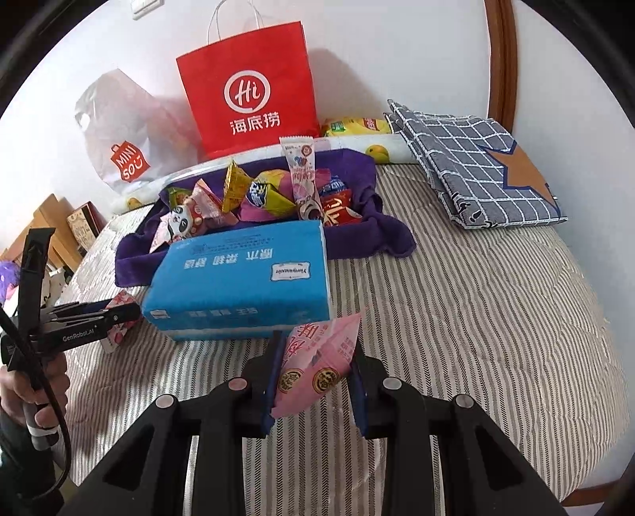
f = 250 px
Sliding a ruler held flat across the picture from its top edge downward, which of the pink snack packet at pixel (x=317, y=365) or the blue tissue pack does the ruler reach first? the blue tissue pack
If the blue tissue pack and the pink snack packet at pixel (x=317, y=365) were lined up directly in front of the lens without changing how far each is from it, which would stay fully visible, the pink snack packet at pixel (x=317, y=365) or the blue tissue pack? the pink snack packet
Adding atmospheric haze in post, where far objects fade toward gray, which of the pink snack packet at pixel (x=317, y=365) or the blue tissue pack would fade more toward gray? the blue tissue pack
